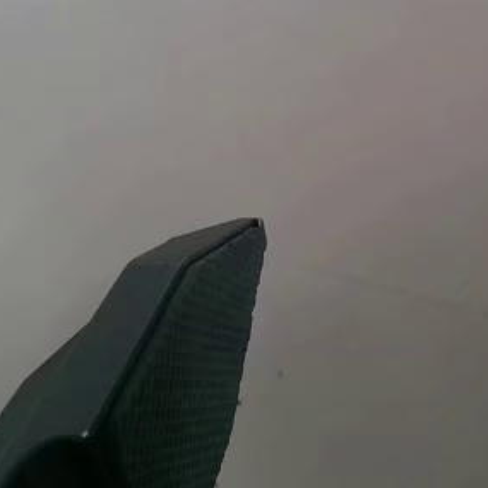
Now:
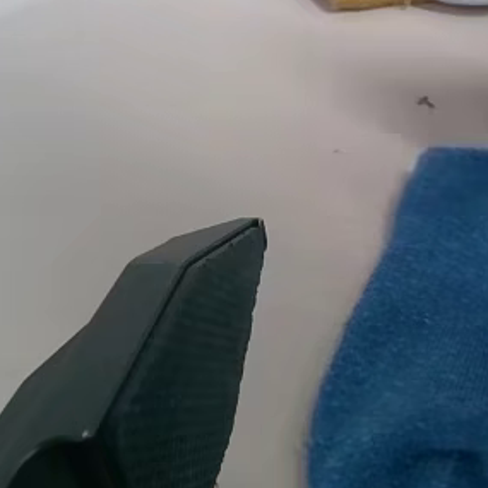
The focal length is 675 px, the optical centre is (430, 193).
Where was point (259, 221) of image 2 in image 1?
on the gripper
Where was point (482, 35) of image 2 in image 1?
out of view
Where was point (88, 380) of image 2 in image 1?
on the gripper
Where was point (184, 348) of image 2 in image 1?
on the gripper
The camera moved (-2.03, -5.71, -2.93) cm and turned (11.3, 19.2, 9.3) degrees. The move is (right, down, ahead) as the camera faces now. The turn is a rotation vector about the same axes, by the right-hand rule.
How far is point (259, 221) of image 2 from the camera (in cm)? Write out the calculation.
In image 1: it moves with the camera, so can't triangulate
Estimated depth ≈ 10.4 cm
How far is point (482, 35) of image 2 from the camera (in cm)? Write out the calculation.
In image 1: out of view, so can't triangulate
Estimated depth ≈ 33.1 cm
